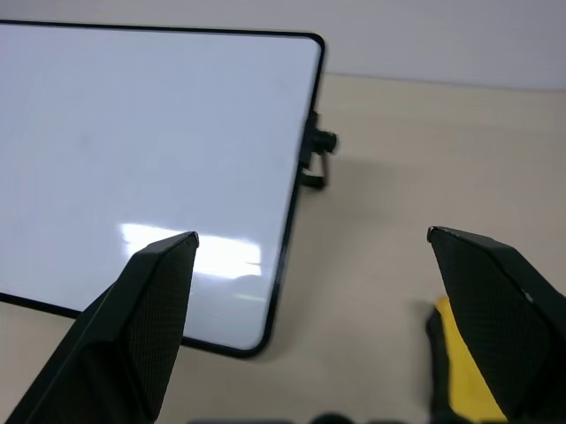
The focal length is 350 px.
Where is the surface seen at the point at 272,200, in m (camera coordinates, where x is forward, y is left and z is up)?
(0.205, 0.003, 0.006)

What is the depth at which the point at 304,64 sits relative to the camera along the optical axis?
0.228 metres

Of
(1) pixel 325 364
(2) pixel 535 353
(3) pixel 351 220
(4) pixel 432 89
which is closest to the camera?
(2) pixel 535 353

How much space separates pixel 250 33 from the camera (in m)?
0.242

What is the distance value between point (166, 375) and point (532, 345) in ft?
0.239

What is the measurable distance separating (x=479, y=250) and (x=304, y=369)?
0.489 feet

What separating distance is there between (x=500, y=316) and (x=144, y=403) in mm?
73

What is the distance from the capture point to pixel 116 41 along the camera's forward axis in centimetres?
25.0

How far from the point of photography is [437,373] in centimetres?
19.6

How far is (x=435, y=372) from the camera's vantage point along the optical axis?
199 mm

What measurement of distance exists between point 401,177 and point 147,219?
217 millimetres

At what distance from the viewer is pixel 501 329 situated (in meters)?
0.071

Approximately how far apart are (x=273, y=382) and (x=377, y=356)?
0.207 ft

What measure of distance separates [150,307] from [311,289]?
0.555 feet

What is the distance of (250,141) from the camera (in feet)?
0.709

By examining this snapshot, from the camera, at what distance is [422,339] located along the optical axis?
216 mm

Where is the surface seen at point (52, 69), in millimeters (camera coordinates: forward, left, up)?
(249, 163, 103)

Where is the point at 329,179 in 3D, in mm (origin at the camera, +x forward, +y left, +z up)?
(298, -43, 27)

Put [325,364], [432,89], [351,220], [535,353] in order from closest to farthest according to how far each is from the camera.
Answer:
[535,353], [325,364], [351,220], [432,89]

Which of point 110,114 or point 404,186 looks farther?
point 404,186

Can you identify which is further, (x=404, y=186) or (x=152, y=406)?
(x=404, y=186)

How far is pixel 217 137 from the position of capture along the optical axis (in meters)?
0.219
